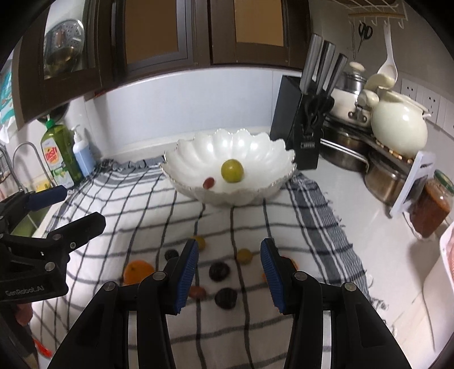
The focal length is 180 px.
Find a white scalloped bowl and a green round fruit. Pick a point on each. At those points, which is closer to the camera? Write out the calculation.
White scalloped bowl: pixel (197, 159), depth ≈ 43.7 cm
Green round fruit: pixel (232, 172), depth ≈ 34.6 cm
Comparison: 34.6 < 43.7
Closer to the camera: green round fruit
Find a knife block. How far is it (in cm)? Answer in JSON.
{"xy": [289, 117], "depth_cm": 35.2}
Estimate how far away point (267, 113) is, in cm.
49.5
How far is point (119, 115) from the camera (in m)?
0.41
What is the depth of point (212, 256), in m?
0.24
